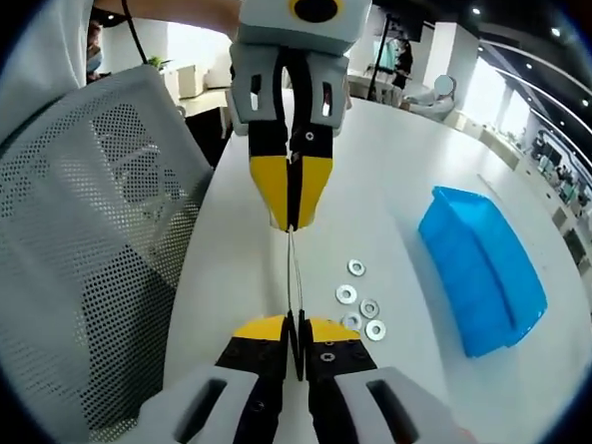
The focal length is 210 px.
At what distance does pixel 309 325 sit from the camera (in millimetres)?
100

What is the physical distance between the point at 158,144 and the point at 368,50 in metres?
4.18

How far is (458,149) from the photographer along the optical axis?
489mm

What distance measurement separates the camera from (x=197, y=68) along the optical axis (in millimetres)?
2779

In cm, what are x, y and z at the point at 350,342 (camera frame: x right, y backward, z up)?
(2.3, -7.8, -5.2)

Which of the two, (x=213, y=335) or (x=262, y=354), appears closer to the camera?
(x=262, y=354)

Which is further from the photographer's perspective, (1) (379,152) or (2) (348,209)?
(1) (379,152)

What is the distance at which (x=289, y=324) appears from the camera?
111 millimetres

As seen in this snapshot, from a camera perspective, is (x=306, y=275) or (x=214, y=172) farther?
(x=214, y=172)

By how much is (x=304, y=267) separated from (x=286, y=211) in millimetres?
57

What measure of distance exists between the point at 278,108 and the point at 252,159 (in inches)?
1.44

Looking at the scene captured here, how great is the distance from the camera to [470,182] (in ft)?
1.08

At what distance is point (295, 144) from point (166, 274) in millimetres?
149

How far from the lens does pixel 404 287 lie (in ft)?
0.51

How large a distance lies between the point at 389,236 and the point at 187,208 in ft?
0.70

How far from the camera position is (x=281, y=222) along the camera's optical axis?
0.13 meters

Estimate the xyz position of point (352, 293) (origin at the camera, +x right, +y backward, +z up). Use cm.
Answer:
(4.3, -14.9, -5.4)

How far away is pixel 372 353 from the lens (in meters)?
0.12

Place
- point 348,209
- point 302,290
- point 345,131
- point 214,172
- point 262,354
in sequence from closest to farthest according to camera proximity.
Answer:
point 262,354 → point 302,290 → point 348,209 → point 214,172 → point 345,131

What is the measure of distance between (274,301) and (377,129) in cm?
44.3

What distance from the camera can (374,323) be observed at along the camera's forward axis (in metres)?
0.13

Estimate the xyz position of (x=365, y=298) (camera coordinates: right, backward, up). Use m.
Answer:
(0.053, -0.147, -0.058)

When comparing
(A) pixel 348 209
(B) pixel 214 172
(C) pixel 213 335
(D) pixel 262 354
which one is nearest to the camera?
(D) pixel 262 354
